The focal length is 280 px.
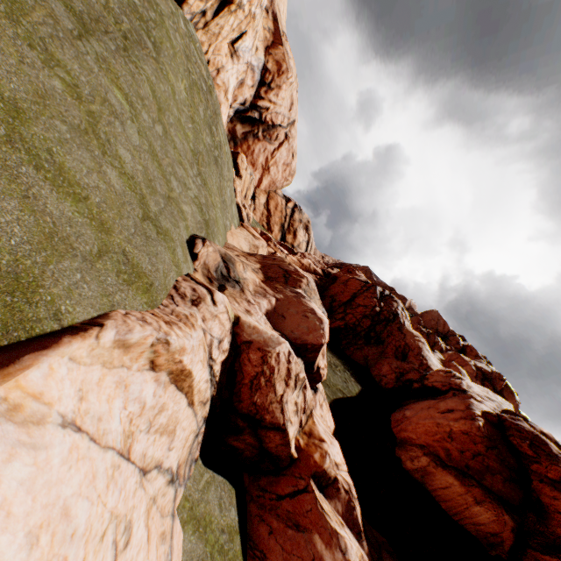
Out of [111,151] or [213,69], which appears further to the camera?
[213,69]

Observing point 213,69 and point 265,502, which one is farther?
point 213,69

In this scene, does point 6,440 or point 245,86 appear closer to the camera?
point 6,440

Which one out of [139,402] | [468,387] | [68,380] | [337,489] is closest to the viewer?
[68,380]

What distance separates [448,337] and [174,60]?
7236 cm

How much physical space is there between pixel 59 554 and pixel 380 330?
37.3 metres

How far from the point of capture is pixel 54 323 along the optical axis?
19.1 ft

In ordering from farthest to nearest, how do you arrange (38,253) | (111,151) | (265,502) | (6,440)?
(265,502), (111,151), (38,253), (6,440)

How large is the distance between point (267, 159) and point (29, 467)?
57591mm

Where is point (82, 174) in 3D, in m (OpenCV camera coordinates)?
(-5.69, -3.04, 8.07)

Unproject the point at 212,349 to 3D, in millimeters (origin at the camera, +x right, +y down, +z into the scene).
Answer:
(-2624, 2658, 10836)

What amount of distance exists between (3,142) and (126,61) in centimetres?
954

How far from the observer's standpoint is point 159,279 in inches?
389

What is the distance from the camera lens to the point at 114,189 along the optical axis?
924cm

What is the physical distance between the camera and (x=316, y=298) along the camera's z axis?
20.6 metres

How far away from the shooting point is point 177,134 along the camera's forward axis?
16188 millimetres

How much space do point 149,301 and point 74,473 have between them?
509cm

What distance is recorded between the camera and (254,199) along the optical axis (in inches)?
2244

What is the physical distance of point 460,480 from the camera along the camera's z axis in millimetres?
18406

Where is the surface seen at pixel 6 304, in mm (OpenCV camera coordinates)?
(-5028, 442, 5148)

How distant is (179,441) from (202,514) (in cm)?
316

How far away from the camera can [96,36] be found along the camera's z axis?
11.3 metres

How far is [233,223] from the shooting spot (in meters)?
28.6
